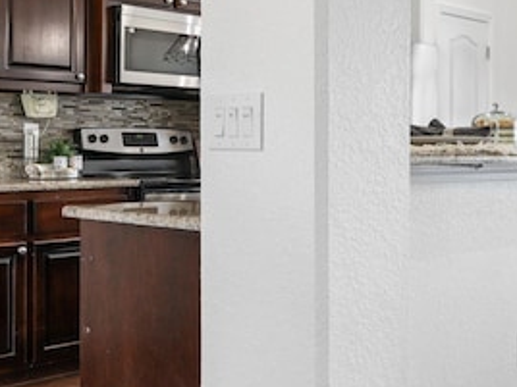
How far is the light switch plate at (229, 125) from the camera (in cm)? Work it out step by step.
Opposite edges: (203, 122), (264, 122)
Actual span ≈ 12.1 cm
Span in the image = 264 - 203 = 61 px
Focal length ≈ 860 px
Distance = focal length × actual span / span in the image = 860 × 12.1 / 61 = 170.6 cm
